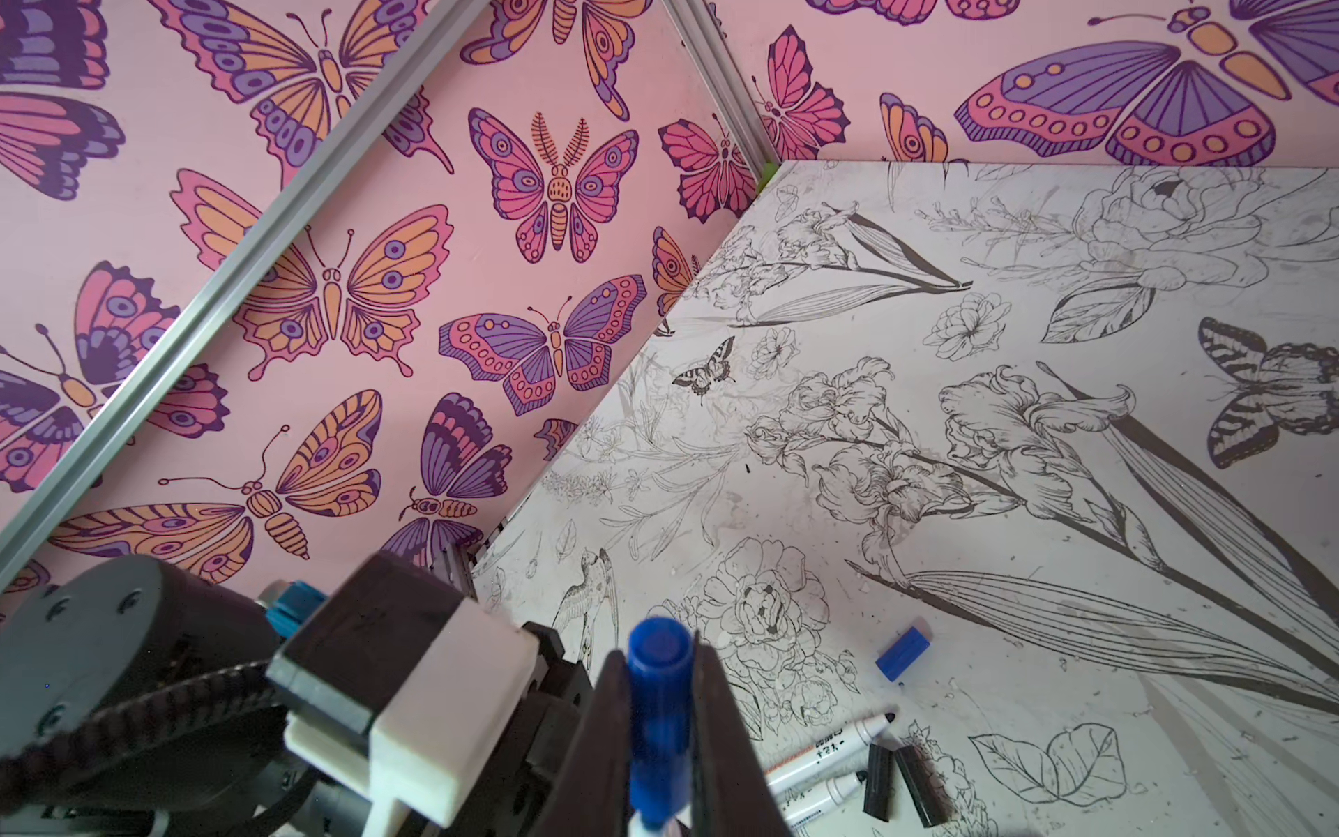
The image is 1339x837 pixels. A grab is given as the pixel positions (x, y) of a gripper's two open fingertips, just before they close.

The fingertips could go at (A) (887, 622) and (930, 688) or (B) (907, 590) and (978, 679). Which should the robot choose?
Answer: A

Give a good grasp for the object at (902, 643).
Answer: [[884, 632], [928, 681]]

